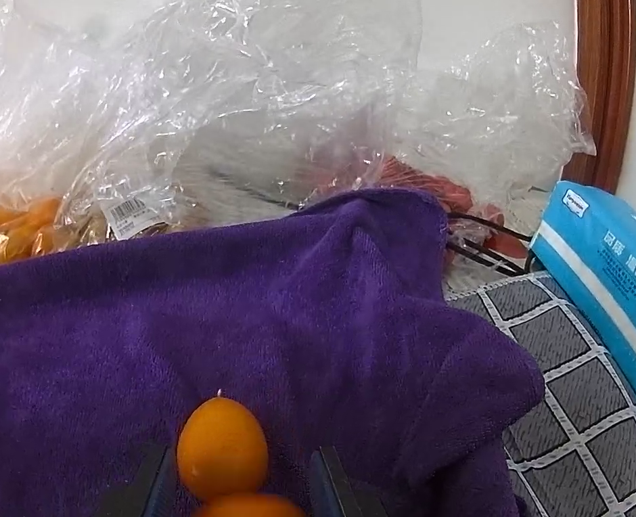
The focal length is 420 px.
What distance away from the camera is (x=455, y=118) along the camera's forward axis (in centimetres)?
32.7

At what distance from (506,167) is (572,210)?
124 mm

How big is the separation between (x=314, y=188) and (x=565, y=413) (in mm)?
196

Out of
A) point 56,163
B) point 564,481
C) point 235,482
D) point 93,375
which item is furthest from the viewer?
point 56,163

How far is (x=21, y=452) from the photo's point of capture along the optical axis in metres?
0.131

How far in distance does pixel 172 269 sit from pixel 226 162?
0.249 ft

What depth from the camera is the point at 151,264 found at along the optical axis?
0.725 ft

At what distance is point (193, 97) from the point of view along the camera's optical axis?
0.231m

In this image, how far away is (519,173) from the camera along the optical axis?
0.341 meters

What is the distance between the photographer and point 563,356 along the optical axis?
0.617 ft

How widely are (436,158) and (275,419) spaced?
248 mm

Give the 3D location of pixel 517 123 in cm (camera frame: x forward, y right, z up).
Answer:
(31.6, 17.1, 12.2)

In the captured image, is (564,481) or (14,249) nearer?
(564,481)

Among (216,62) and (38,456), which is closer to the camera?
(38,456)

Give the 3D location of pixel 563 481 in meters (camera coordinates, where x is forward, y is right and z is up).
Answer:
(0.136, 0.110, -0.084)

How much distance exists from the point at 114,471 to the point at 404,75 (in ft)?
0.783

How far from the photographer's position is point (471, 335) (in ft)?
0.483

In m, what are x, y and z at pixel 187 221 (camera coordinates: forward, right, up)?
(0.247, -0.078, 0.024)

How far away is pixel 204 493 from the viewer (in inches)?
4.32

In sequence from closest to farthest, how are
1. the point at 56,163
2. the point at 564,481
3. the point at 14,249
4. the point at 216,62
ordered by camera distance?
1. the point at 564,481
2. the point at 216,62
3. the point at 14,249
4. the point at 56,163

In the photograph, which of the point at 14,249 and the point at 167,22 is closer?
the point at 14,249

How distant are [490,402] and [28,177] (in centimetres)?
33.3

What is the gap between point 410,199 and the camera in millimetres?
242
